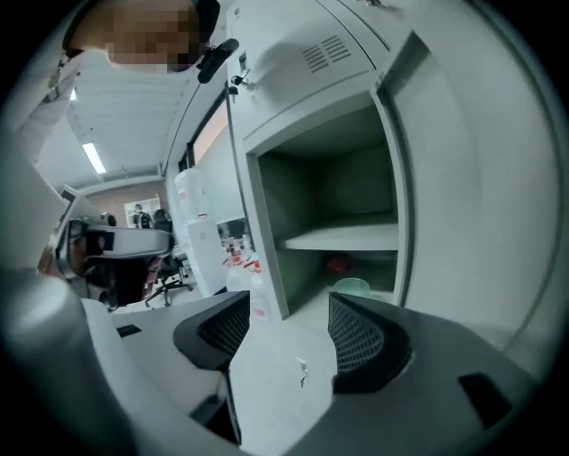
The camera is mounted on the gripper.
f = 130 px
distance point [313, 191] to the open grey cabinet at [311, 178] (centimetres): 6
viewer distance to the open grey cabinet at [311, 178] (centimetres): 53
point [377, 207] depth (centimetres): 46
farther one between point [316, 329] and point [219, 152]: point [219, 152]
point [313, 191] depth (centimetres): 54
